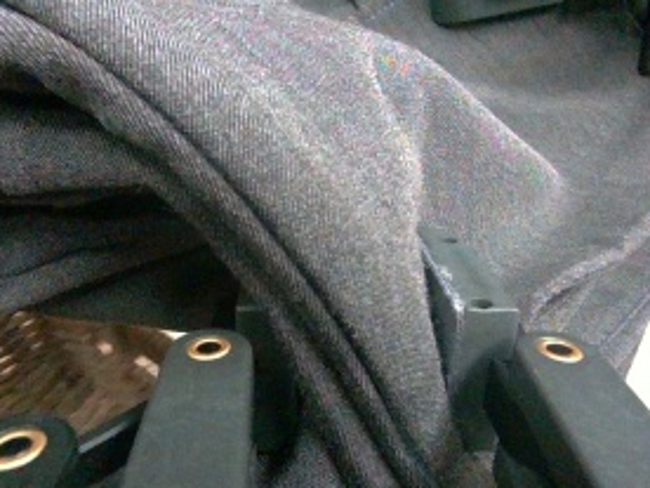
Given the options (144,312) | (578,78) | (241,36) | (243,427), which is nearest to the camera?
(243,427)

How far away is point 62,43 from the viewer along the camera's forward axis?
2.55 inches

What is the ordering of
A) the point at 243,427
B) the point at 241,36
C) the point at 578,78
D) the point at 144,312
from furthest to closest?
the point at 578,78, the point at 144,312, the point at 241,36, the point at 243,427

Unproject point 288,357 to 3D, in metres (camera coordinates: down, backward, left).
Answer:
(0.016, -0.074, 0.005)

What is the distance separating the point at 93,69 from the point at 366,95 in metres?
0.04

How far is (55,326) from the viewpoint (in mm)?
288

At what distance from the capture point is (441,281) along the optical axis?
0.262 ft

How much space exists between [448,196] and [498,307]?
45 mm

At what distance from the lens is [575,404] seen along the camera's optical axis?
62 millimetres

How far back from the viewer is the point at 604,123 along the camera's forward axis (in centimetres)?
15.2

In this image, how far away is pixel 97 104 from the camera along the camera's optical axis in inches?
2.63

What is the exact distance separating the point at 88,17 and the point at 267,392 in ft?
0.19

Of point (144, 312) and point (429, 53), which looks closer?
point (144, 312)

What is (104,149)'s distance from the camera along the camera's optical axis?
0.07m

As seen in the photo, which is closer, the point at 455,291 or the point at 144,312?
the point at 455,291

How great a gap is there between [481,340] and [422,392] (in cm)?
1.1

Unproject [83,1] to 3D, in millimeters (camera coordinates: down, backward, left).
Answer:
(-32, -66, 31)

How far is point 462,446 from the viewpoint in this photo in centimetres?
7.9

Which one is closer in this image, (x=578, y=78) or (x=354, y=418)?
(x=354, y=418)

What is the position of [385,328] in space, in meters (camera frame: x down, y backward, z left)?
(0.012, -0.071, -0.008)

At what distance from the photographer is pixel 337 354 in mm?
70

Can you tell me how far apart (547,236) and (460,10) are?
8.5 centimetres

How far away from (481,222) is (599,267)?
0.082ft
